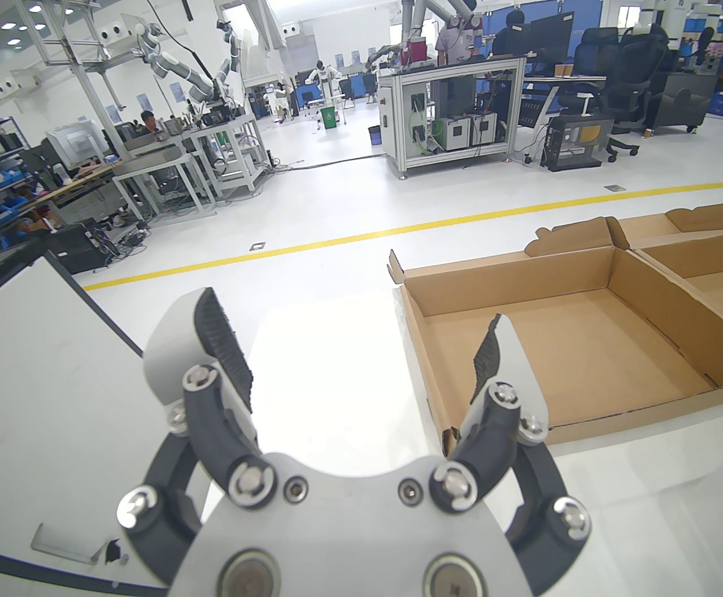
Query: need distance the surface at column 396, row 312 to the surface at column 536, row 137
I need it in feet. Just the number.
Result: 10.6
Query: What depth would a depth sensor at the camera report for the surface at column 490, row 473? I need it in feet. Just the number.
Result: 0.2
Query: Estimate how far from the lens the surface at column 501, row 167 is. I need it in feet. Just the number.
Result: 8.7
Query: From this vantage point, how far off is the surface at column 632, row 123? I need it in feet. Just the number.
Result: 7.7
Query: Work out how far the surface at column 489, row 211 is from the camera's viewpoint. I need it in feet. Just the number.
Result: 6.7
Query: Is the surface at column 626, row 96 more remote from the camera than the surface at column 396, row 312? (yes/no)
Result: yes
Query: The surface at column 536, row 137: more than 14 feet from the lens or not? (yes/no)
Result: no
